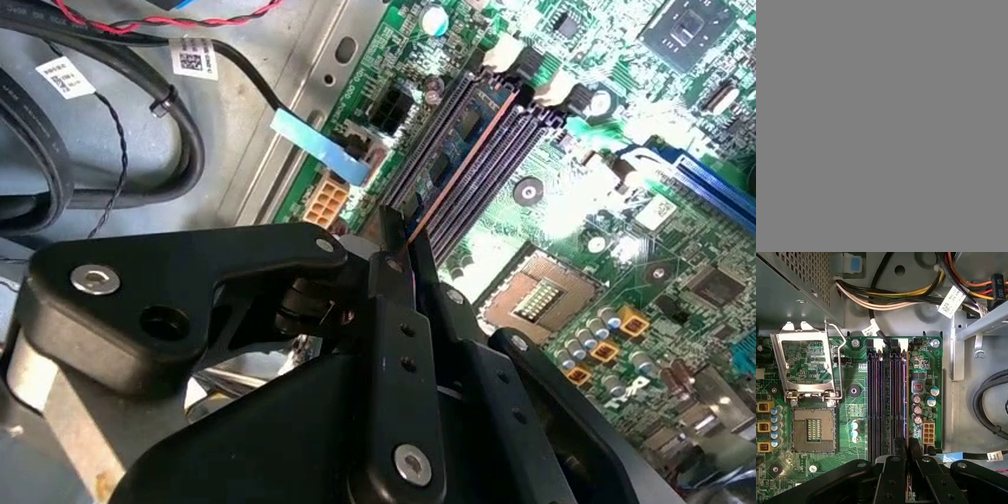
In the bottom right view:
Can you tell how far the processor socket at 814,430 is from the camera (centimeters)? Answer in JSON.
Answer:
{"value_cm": 19.6}
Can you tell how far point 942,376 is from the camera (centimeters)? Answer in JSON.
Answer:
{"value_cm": 19.1}
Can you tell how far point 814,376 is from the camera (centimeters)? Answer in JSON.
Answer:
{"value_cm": 19.6}
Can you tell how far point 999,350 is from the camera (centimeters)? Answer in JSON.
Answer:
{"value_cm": 19.6}
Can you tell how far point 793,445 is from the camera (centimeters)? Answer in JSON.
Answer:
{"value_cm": 19.7}
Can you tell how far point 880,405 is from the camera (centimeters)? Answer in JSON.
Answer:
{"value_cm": 18.7}
